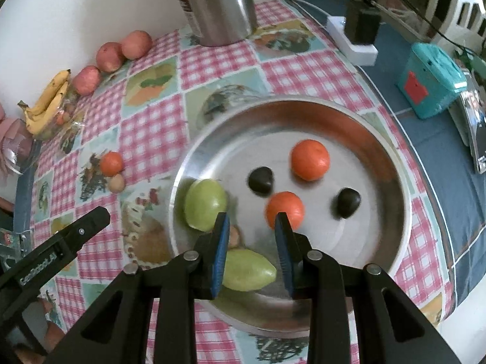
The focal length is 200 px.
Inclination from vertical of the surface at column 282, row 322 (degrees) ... 28°
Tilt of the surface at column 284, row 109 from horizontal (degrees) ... 58°
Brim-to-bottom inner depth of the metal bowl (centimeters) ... 3.3 centimeters
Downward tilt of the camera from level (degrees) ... 70°
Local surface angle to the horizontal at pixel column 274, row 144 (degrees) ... 6°
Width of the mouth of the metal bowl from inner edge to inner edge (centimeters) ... 22.0 centimeters
